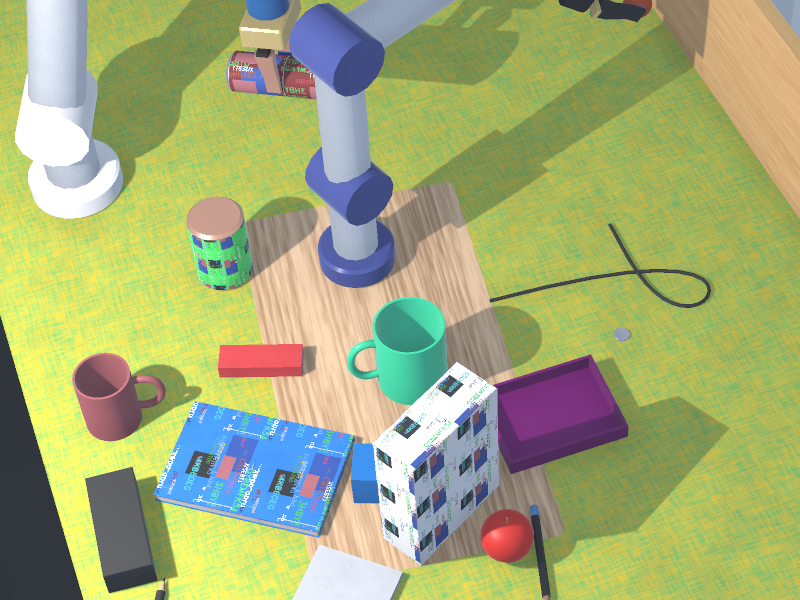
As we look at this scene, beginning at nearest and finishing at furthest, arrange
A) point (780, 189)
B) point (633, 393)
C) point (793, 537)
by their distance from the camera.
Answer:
point (793, 537) → point (633, 393) → point (780, 189)

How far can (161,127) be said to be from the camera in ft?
8.374

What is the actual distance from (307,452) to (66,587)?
2.613ft

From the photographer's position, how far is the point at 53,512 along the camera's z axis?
289.2 centimetres

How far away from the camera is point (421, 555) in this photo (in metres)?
2.066

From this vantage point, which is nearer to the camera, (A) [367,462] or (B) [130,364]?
(A) [367,462]

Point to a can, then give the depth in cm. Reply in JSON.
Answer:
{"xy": [219, 243], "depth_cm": 227.9}

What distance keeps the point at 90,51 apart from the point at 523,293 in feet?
2.598

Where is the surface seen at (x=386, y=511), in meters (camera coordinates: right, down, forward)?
(-0.015, 0.242, 2.048)

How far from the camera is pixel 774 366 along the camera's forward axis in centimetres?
223.4

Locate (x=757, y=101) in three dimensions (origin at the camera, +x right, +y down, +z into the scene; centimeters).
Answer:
(47.8, -26.6, 239.6)

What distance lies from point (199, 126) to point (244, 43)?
33.7 centimetres

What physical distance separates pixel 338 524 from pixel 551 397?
1.027 ft

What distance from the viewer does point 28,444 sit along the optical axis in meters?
2.979

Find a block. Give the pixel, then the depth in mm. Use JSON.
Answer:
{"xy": [120, 530], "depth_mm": 2087}

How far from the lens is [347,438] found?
2.184 metres

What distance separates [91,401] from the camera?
215.1cm

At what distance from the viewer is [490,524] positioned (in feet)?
6.728

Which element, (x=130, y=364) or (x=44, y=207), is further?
(x=44, y=207)
